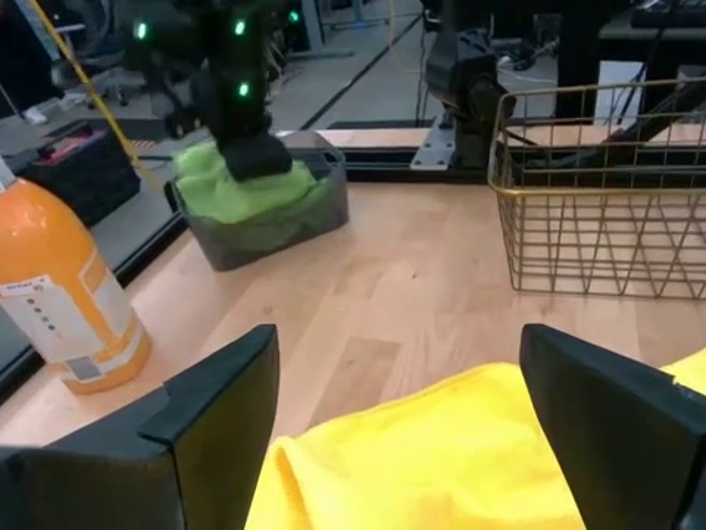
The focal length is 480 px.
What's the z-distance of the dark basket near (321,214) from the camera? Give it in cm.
56.8

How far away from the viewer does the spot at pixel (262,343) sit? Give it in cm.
9.4

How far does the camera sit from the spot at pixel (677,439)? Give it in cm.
6.1

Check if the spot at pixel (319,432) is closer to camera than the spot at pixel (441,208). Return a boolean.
True

